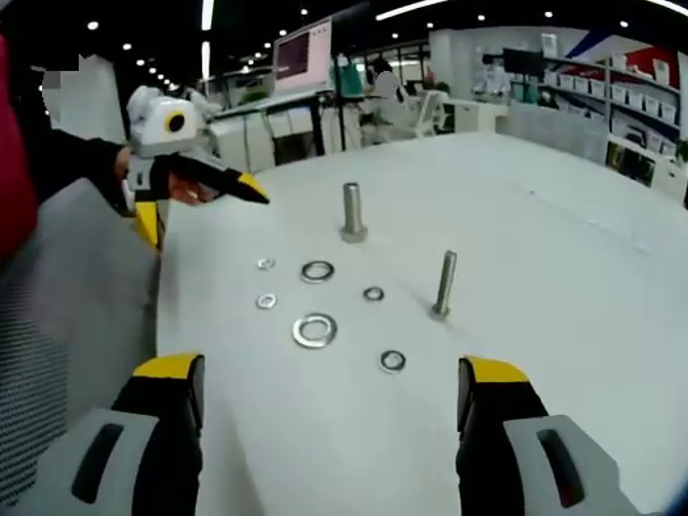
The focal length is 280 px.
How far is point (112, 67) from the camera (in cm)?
311.4
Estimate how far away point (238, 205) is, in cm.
47.6
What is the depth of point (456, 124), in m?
3.084
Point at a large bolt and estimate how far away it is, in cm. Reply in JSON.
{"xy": [355, 233], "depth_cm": 32.2}
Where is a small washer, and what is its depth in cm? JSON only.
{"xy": [393, 360], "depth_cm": 18.0}
